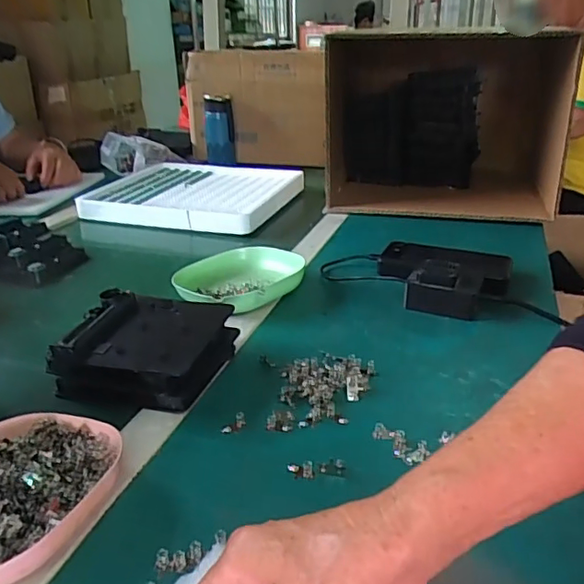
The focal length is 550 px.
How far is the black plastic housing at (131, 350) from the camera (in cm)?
50.1
